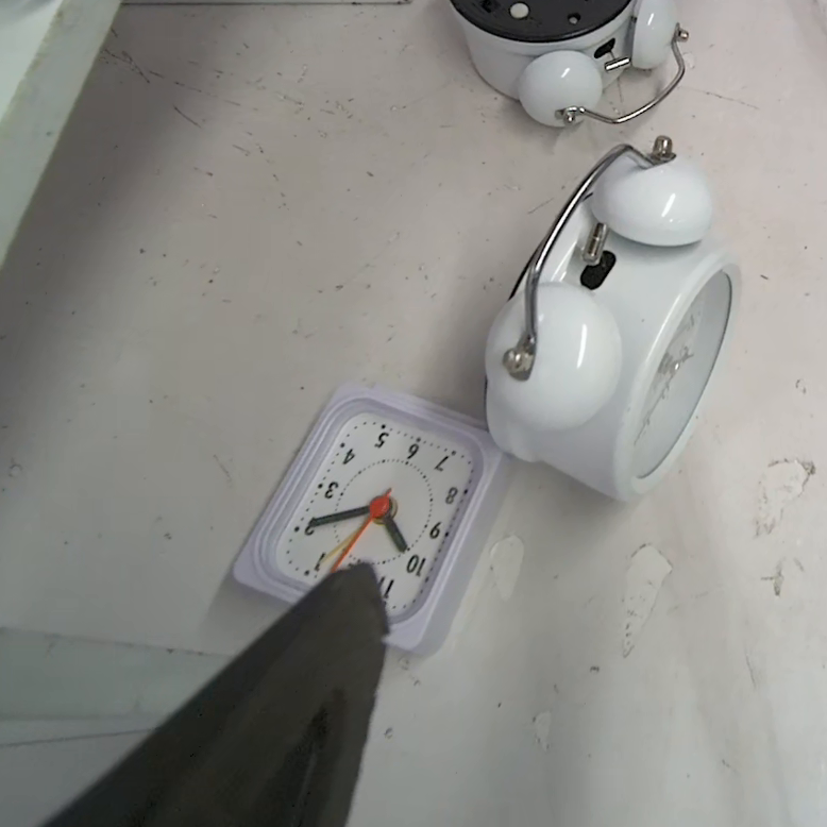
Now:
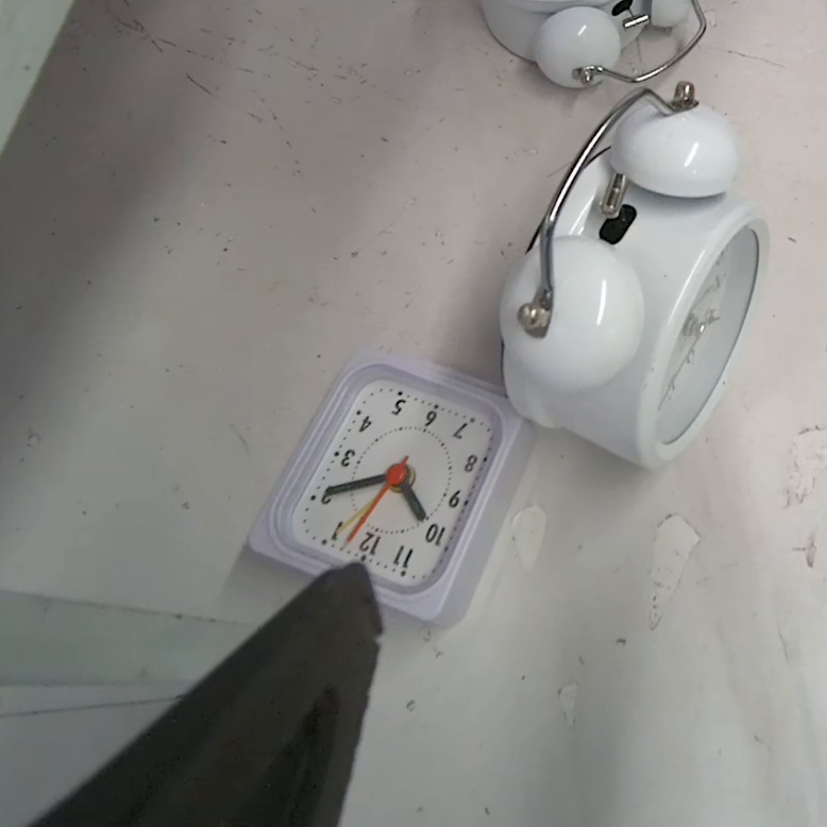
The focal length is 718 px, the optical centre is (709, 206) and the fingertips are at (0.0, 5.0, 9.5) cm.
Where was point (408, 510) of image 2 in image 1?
[390, 541]
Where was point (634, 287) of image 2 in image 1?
[612, 331]
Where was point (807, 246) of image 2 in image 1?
[778, 283]
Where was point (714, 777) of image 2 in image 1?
[683, 801]
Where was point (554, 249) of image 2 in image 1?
[538, 295]
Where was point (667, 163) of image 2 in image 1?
[645, 213]
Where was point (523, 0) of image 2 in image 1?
[509, 43]
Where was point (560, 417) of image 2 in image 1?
[539, 452]
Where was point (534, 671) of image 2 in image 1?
[510, 699]
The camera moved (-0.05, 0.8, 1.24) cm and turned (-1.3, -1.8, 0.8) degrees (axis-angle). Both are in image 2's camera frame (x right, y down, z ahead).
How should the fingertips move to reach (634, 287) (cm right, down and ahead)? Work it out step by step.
Match in image 1: (612, 331)
Lens distortion: small, but non-square pixels can throw off triangulation
Estimated depth ≈ 17.7 cm
Right of the camera = (x - centre x) · depth / focal length = (634 - 709) · 17.7 / 718 = -1.8 cm
Down from the camera = (y - centre y) · depth / focal length = (287 - 206) · 17.7 / 718 = 2.0 cm
From the fingertips = (right, down, depth) - fingertips = (-1.8, 2.0, 17.7) - (0.0, 5.0, 9.5) = (-1.8, -3.0, 8.2) cm
Would the fingertips close on that exact spot? no
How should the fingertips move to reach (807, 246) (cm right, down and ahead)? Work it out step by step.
Match in image 1: (778, 283)
Lens distortion: small, but non-square pixels can throw off triangulation
Estimated depth ≈ 29.1 cm
Right of the camera = (x - centre x) · depth / focal length = (807 - 709) · 29.1 / 718 = 4.0 cm
Down from the camera = (y - centre y) · depth / focal length = (246 - 206) · 29.1 / 718 = 1.6 cm
From the fingertips = (right, down, depth) - fingertips = (4.0, 1.6, 29.1) - (0.0, 5.0, 9.5) = (4.0, -3.4, 19.6) cm
Would the fingertips close on that exact spot? no
